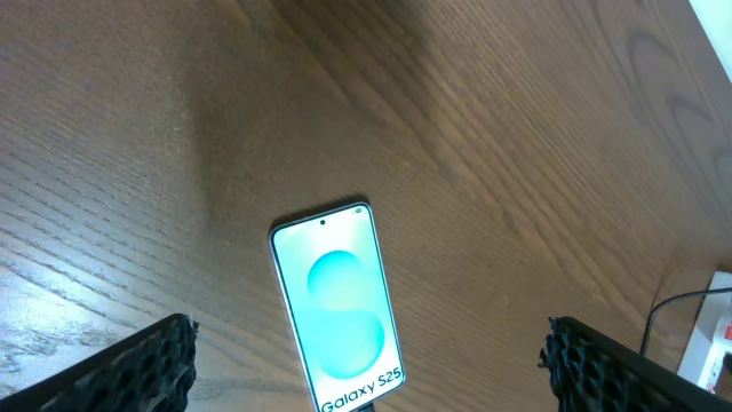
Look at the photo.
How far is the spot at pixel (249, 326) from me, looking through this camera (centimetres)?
23.3 cm
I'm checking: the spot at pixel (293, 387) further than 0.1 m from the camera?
Yep
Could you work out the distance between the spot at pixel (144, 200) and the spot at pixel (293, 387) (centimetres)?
15.2 cm
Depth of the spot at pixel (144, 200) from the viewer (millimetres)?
200 mm
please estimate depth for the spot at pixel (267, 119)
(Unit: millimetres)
226 mm
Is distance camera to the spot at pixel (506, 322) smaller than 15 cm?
Nope
